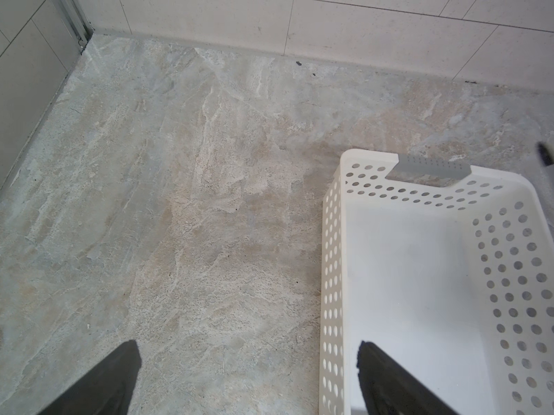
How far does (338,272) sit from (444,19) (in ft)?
1.44

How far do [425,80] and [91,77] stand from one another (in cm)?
58.0

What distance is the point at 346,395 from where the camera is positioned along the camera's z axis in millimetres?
185

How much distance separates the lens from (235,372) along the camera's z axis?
236mm

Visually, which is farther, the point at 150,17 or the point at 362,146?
the point at 150,17

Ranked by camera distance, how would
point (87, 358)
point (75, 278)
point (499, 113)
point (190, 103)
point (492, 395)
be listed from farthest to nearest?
1. point (499, 113)
2. point (190, 103)
3. point (492, 395)
4. point (75, 278)
5. point (87, 358)

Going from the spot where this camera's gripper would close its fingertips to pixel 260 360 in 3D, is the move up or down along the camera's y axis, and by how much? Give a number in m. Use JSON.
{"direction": "down", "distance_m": 0.100}

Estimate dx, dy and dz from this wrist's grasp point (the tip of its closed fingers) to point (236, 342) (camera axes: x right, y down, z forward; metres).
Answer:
(-0.033, 0.084, 0.156)

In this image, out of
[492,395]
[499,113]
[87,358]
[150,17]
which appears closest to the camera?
[87,358]

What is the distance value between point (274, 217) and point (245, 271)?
0.08 meters

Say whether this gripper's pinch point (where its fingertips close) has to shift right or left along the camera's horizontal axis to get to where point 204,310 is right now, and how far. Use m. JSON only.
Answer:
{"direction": "left", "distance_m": 0.071}

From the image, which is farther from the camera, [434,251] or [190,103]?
[190,103]

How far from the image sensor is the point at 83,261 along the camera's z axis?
25.1cm

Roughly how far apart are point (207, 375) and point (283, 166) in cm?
26.2

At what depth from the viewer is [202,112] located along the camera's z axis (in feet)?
1.19

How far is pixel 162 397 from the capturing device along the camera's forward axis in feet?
0.71

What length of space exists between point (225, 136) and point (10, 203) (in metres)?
0.30

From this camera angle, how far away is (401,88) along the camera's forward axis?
1.466 ft

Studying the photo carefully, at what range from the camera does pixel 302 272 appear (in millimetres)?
289

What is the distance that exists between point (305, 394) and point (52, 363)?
26.7 centimetres

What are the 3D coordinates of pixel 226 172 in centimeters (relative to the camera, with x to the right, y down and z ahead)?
(-7.5, -4.6, 32.8)

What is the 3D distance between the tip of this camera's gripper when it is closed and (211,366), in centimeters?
18.5

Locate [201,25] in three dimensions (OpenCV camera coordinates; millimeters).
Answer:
(-140, -311, 424)

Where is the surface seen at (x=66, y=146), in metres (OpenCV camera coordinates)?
(-0.306, -0.083, 0.305)

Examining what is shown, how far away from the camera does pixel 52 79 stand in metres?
0.38

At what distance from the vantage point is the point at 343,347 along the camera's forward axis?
0.20 m

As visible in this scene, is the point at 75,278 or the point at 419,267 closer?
the point at 75,278
